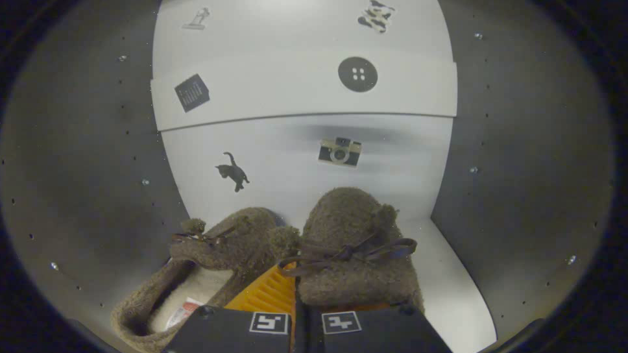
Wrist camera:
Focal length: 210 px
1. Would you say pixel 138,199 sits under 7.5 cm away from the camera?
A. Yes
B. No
B
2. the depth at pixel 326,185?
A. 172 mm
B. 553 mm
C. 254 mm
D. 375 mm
C
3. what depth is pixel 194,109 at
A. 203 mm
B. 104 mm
A
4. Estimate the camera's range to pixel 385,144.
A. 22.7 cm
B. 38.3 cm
A
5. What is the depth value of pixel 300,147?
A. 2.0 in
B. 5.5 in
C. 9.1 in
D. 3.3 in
C
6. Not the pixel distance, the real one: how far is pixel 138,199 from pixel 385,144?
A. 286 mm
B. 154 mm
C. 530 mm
A
